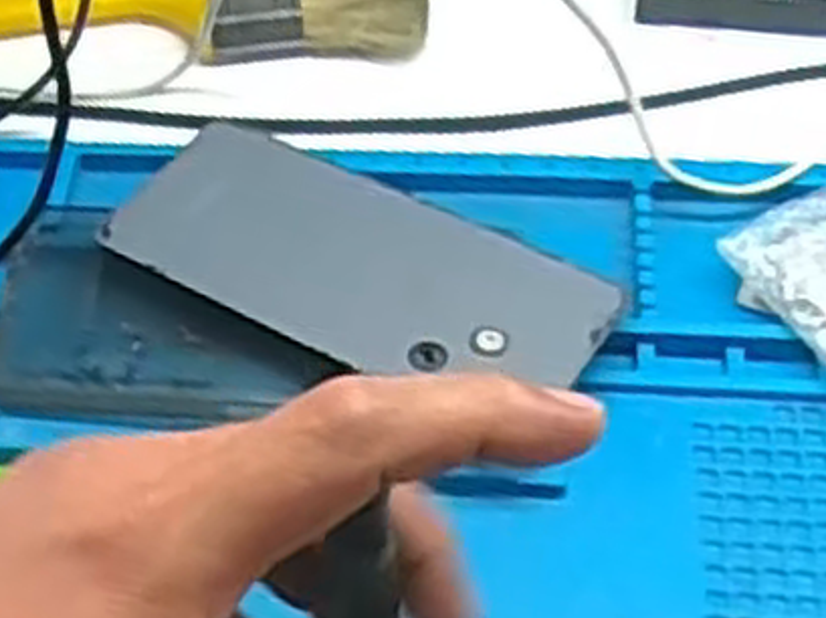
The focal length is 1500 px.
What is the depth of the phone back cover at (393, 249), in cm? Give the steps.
Edges: (140, 185), (583, 372)
True size ≈ 15.3 cm
Size in the image = sqrt((583 - 140)^2 + (372 - 185)^2) = 481 px
Distance = focal length * true size / size in the image = 1500 * 15.3 / 481 = 47.7 cm
